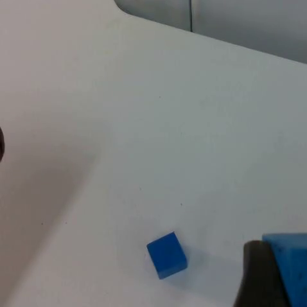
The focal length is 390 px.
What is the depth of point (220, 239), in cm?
39.9
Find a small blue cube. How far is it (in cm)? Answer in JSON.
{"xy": [167, 254], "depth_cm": 36.2}
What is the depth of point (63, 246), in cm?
39.5
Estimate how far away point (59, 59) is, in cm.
52.2
